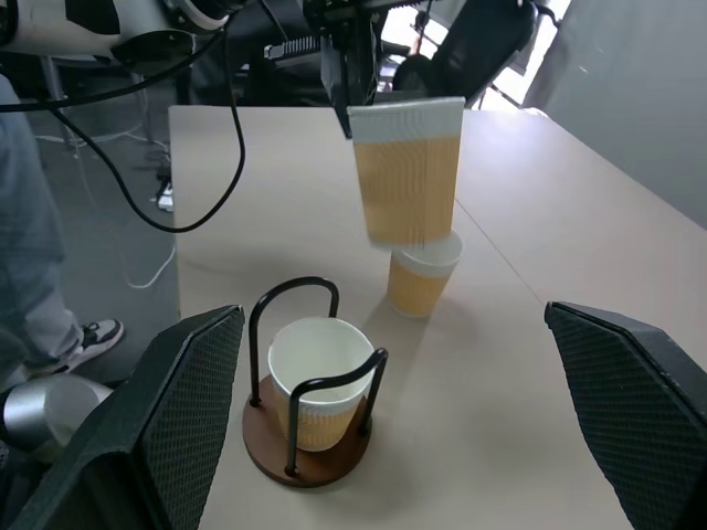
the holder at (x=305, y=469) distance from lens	32.5 cm
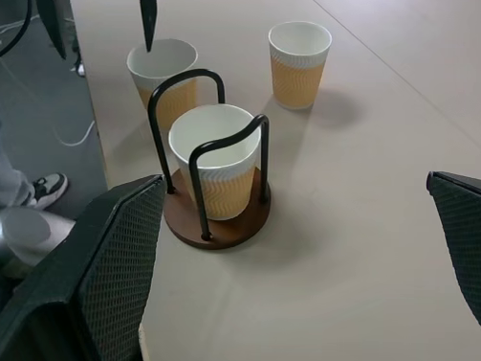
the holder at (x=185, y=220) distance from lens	34.6 cm
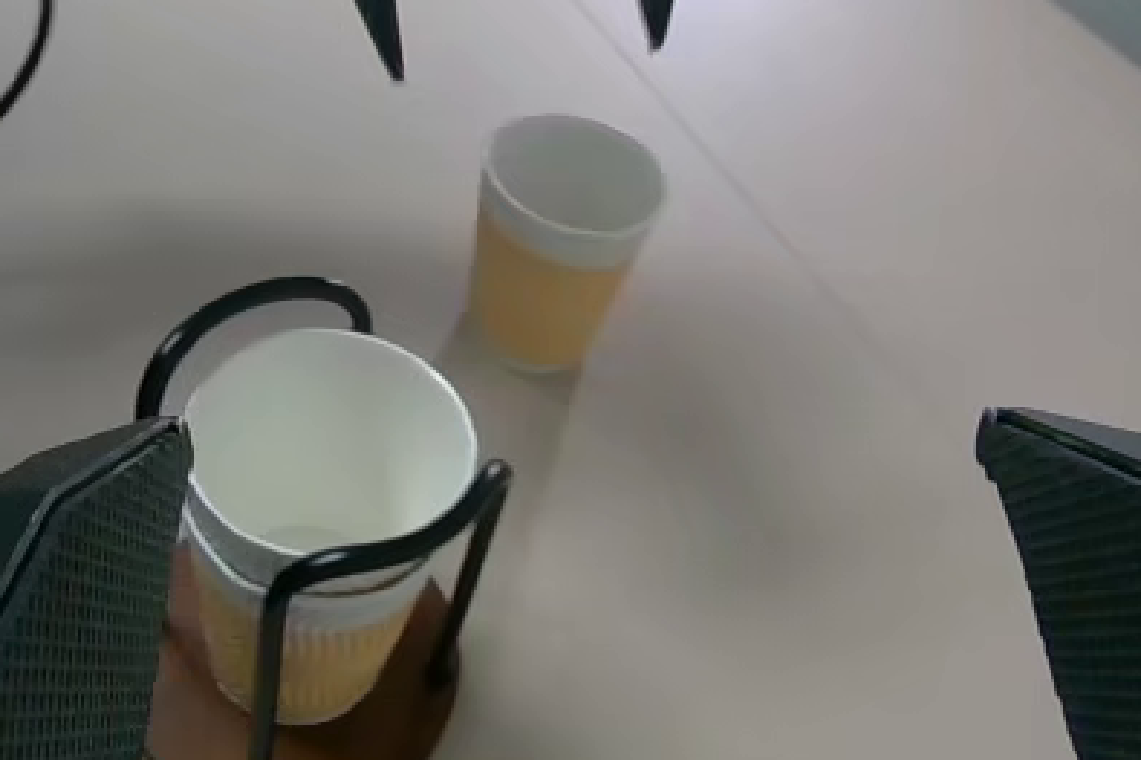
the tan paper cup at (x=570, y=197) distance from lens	46.4 cm
